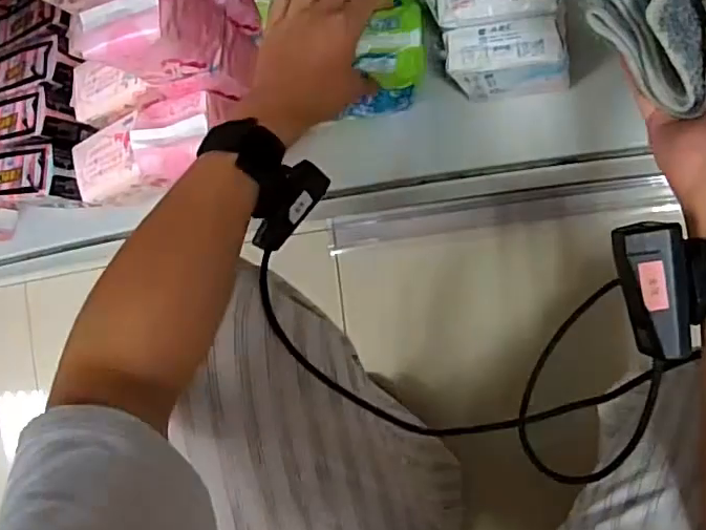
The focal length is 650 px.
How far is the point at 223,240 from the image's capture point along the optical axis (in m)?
0.418

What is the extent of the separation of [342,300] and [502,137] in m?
0.330

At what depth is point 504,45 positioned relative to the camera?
0.495 meters

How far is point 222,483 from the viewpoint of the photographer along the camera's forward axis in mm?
421

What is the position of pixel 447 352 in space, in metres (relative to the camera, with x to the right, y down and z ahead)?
(0.112, 0.104, 0.756)

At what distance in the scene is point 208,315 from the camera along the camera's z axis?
0.415 metres

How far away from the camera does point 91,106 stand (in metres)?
0.663

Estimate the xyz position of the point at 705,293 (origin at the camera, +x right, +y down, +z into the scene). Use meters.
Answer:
(0.171, 0.014, 0.282)

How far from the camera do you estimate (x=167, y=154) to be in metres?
0.587

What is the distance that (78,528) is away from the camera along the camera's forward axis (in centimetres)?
23.7

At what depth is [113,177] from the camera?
0.625 meters

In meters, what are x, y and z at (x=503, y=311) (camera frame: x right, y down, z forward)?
(0.175, 0.054, 0.737)

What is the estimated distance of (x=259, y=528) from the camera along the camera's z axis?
0.423 metres
